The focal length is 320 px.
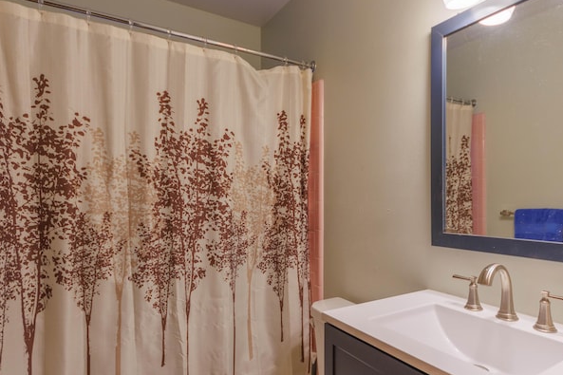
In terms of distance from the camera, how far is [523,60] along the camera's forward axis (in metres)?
0.95

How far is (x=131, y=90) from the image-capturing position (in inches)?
53.0

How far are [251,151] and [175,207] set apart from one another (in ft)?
1.48

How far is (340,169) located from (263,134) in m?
0.43

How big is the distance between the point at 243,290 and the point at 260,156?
0.66m

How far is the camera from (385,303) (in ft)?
3.43

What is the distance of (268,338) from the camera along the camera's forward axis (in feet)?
5.45

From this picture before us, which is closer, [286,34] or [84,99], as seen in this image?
[84,99]

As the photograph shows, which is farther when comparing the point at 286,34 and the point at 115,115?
the point at 286,34

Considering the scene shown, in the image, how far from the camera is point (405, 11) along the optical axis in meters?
1.28

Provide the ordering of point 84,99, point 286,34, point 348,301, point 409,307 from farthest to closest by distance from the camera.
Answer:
point 286,34 > point 348,301 > point 84,99 > point 409,307

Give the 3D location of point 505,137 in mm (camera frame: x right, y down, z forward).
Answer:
(700, -157, 993)

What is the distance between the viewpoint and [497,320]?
891 mm

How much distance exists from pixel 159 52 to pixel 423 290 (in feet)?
4.71

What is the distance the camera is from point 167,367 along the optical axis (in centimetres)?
141

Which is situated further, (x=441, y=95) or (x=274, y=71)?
(x=274, y=71)

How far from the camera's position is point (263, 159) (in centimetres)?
164

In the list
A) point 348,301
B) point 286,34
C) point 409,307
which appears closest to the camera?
point 409,307

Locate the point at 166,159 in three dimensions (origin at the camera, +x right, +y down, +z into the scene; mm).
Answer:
(-491, -118, 1398)

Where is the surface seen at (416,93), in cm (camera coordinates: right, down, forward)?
(53, -37, 125)

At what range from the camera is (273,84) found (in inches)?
65.8

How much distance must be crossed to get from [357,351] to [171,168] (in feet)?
3.31

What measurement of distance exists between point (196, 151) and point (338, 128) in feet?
2.35
